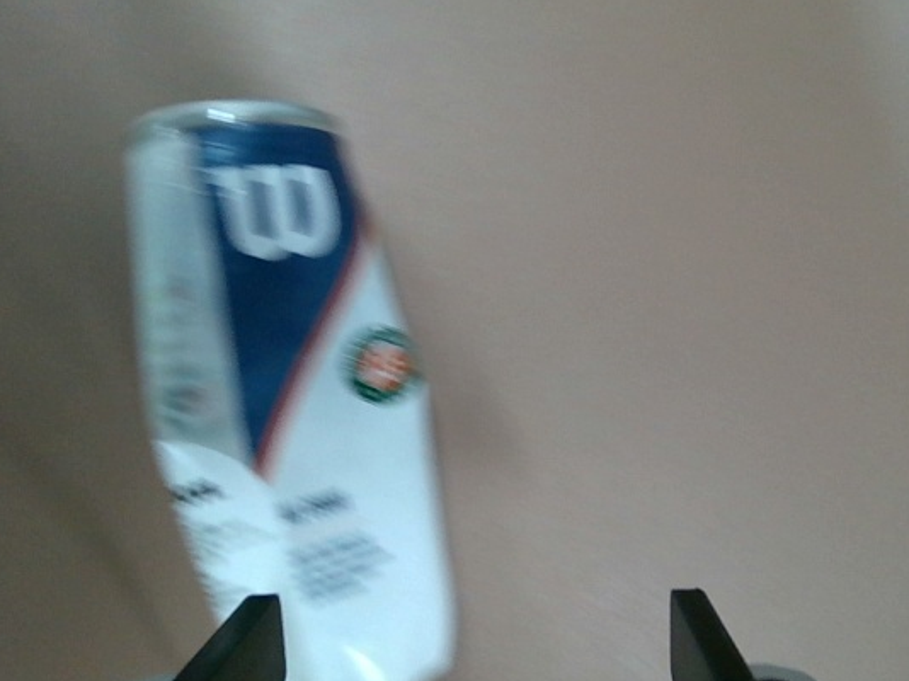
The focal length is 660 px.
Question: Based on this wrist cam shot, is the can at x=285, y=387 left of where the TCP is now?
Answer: Yes

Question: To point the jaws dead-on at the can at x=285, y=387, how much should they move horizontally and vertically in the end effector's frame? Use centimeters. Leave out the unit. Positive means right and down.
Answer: -6.1, -4.8

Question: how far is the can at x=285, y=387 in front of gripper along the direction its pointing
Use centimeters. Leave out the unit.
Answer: 4.5

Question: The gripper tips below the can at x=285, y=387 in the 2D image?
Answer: Yes

